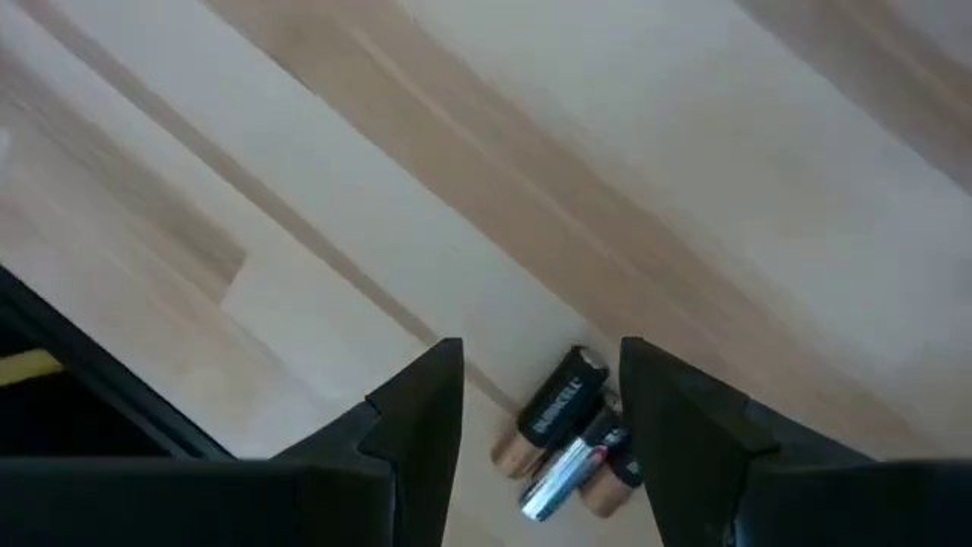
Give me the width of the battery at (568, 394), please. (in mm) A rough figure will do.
16mm
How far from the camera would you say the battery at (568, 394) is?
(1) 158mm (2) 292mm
1
